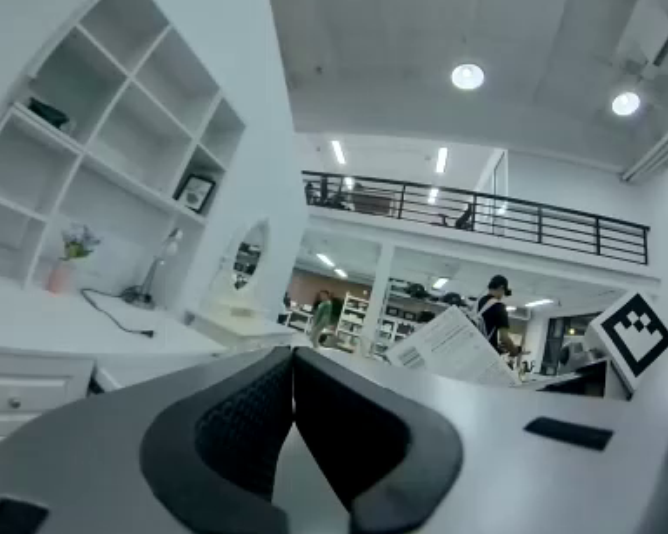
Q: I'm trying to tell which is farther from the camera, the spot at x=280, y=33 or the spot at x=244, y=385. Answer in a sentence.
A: The spot at x=280, y=33 is further.
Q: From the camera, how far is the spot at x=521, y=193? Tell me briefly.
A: Around 463.8 centimeters.
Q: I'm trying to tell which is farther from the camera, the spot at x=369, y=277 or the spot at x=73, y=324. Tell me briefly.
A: The spot at x=369, y=277.
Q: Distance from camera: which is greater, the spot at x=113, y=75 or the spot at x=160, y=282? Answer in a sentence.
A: The spot at x=160, y=282 is deeper.
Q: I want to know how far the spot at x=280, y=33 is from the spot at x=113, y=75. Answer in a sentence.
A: My estimate is 468.1 centimeters.
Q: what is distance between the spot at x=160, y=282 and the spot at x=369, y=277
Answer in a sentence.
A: I get 489.0 centimeters.
